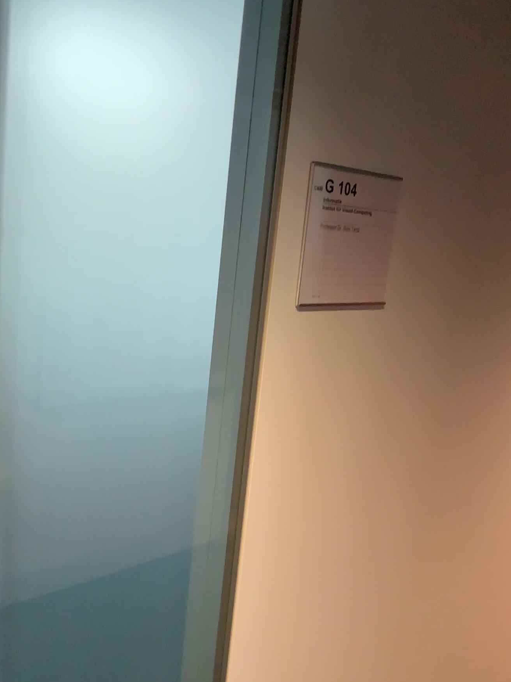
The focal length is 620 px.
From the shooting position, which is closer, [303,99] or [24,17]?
[24,17]

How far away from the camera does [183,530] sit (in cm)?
103

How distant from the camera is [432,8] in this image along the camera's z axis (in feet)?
3.33

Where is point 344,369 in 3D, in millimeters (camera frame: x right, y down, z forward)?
(151, 48, 1062)

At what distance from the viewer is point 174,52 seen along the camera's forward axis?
842 mm

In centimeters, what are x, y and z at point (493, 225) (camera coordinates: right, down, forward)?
(49, -24, 128)

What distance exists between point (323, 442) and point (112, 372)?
39 cm

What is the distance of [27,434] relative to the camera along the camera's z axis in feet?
2.70

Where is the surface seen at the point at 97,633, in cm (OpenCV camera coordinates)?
(-24, 44, 95)

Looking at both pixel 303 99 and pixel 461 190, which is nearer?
pixel 303 99

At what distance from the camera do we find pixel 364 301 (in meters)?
1.05

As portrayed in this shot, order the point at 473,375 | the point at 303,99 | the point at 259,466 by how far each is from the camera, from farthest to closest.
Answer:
the point at 473,375, the point at 259,466, the point at 303,99

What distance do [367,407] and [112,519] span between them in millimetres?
480

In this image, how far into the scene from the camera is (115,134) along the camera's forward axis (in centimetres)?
82

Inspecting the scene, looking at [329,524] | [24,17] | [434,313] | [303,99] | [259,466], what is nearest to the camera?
[24,17]

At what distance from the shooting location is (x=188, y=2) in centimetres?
84

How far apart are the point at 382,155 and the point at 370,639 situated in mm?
966

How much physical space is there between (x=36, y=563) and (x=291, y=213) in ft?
1.99

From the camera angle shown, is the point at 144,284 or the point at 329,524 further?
the point at 329,524

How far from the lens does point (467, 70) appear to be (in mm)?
1113

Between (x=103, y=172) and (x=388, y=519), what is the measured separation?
2.81 feet

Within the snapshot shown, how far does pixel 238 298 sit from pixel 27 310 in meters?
0.29

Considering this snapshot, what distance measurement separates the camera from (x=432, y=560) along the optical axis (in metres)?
1.41
